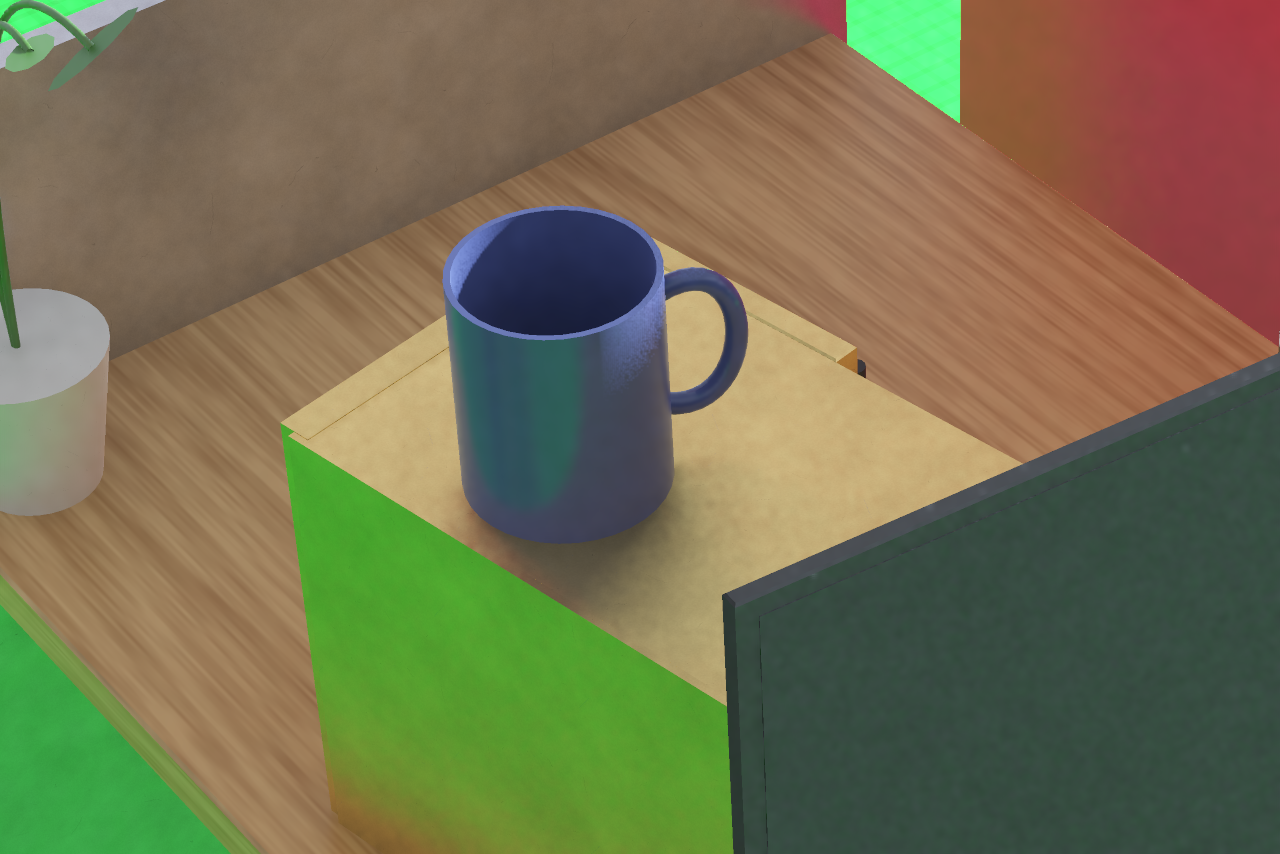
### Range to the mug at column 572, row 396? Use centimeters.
165

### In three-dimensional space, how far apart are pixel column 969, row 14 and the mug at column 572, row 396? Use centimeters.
91

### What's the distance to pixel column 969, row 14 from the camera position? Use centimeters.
250

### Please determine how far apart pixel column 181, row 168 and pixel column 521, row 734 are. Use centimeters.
53

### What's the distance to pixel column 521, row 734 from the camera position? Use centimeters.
175

